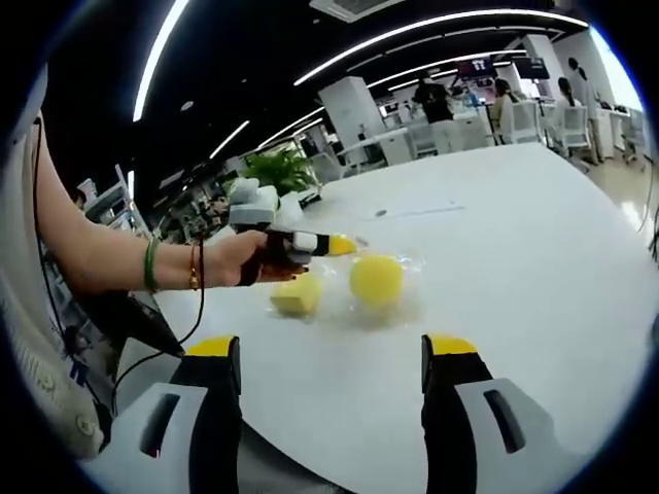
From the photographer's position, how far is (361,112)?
439.7cm

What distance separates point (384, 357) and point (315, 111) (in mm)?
5836

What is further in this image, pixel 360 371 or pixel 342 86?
pixel 342 86

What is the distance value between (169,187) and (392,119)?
6.201 meters

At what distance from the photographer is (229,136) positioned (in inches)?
186.38

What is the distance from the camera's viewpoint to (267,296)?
1.640 feet

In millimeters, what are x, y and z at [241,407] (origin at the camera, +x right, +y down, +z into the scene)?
(-138, 252, 242)

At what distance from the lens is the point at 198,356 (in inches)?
3.01

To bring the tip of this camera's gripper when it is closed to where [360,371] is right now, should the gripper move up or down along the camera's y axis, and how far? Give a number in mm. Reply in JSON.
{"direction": "down", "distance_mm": 109}

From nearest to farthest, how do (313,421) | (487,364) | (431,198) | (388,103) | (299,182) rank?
(487,364), (313,421), (431,198), (299,182), (388,103)

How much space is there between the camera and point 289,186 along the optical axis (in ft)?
2.743

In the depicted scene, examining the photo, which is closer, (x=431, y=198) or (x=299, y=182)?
(x=431, y=198)

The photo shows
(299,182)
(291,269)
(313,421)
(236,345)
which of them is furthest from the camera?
(299,182)

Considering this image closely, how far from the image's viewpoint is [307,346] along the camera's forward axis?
318 mm

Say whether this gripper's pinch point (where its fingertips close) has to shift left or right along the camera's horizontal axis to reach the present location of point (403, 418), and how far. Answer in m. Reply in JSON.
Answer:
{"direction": "right", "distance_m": 0.065}

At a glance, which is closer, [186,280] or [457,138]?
[186,280]

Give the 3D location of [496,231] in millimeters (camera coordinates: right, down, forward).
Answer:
(322, -24, 332)

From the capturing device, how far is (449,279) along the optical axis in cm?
30.5

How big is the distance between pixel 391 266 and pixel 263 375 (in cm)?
26.9

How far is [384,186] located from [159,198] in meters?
6.101

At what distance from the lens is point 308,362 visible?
0.944 ft

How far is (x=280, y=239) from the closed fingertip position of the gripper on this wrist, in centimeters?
18.3

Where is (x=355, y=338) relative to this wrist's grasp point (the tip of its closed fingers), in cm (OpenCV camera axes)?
(2.5, 8.4, 16.8)

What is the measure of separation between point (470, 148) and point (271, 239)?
313.2 cm

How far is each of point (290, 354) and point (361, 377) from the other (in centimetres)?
13.2

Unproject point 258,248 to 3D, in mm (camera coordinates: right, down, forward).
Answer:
(-96, 7, 280)

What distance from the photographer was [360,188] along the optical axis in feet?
3.135
